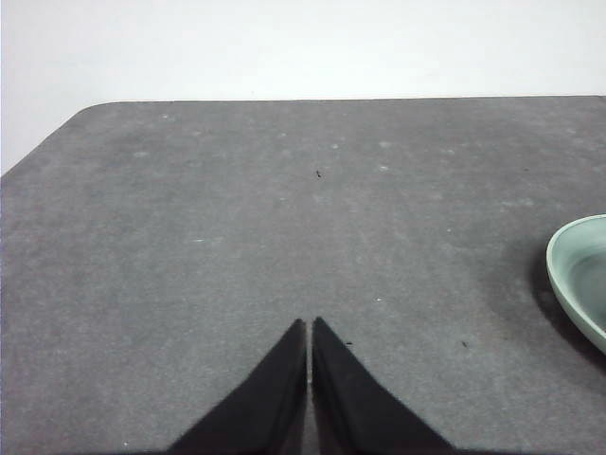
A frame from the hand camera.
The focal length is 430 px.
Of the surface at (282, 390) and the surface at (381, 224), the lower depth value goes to the surface at (282, 390).
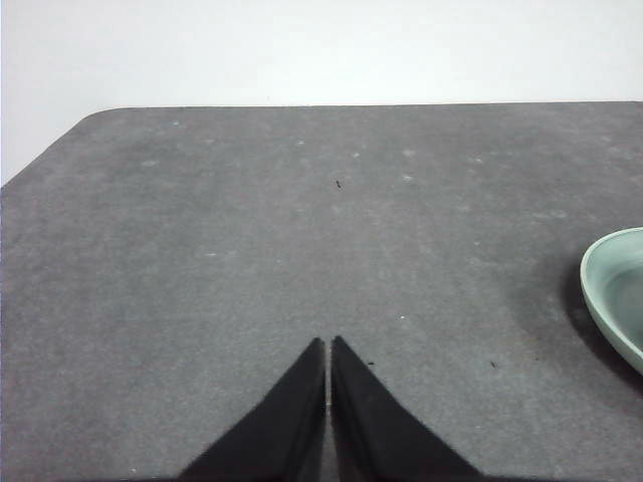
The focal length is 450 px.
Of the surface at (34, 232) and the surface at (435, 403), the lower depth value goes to the surface at (435, 403).
